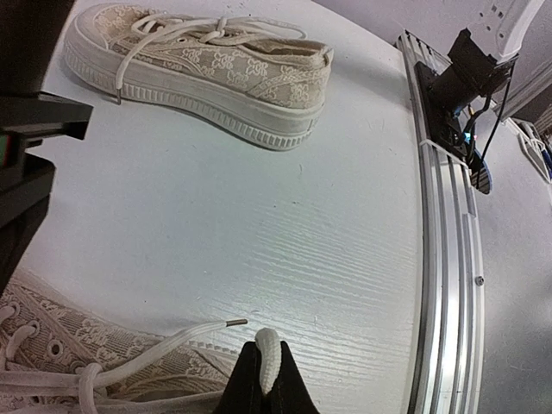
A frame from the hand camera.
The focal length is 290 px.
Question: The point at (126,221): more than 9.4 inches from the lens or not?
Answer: no

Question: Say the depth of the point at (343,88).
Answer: 33.7 centimeters

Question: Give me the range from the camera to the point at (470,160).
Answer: 35.5 centimeters

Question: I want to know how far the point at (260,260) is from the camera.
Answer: 20.7 centimeters

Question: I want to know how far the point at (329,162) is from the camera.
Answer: 27.2 centimeters

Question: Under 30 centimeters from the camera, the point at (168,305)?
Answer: yes

